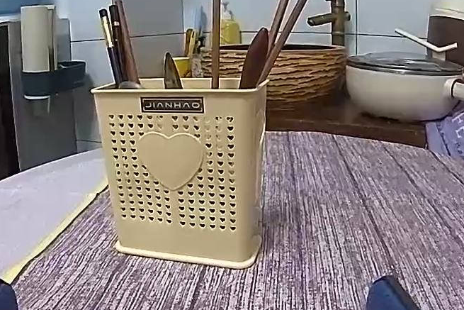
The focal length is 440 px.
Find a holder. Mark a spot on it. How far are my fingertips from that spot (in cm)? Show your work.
Where the fingertips would meet: pixel (193, 273), depth ≈ 12.9 cm
Holder: pixel (184, 164), depth ≈ 35.4 cm
Ahead = object depth - fingertip depth = 35.4 - 12.9 = 22.5 cm
Right of the fingertips ≈ -0.6 cm
Down from the fingertips ≈ -2.7 cm
Distance = √(ahead² + right² + down²) = √(22.5² + (-0.6)² + (-2.7)²) = 22.7 cm
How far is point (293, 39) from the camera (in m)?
1.317
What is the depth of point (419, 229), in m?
0.401
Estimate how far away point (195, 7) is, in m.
1.433
